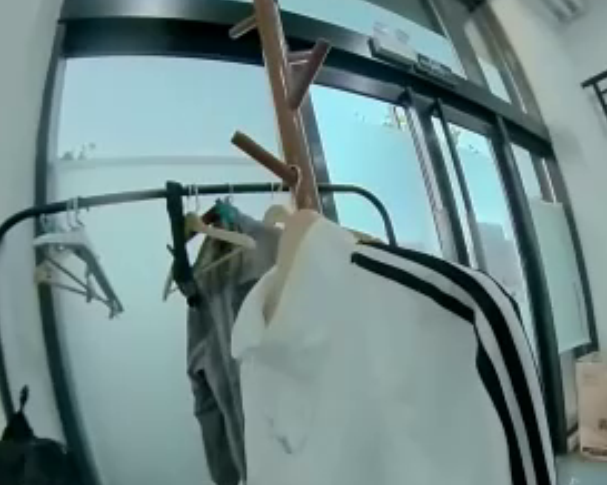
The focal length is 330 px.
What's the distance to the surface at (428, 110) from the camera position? 201 cm.
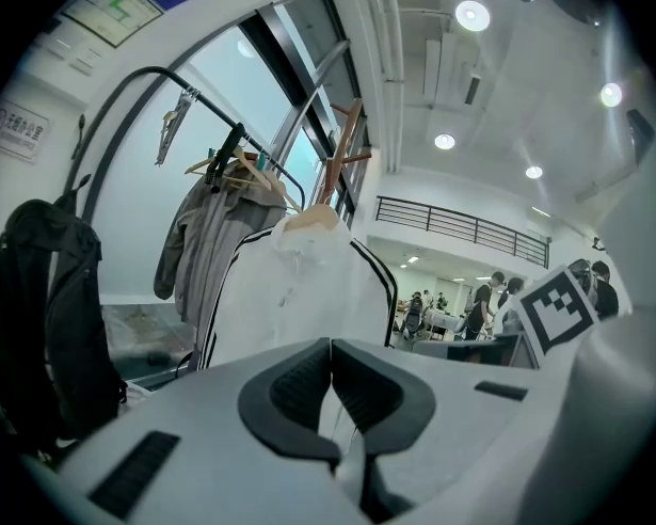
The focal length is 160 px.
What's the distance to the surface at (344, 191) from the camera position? 272 cm.
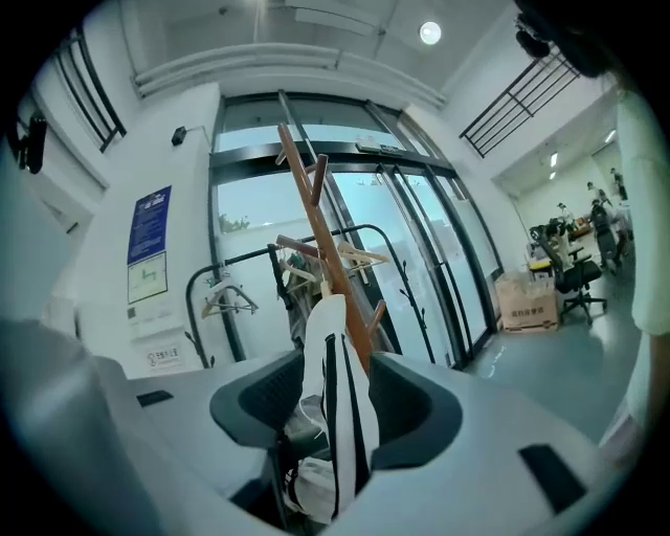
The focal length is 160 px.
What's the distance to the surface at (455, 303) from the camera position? 137 cm.
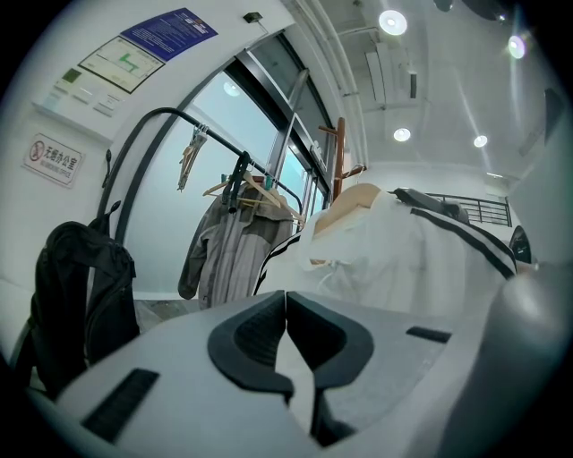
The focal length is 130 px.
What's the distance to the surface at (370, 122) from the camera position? 295 cm.
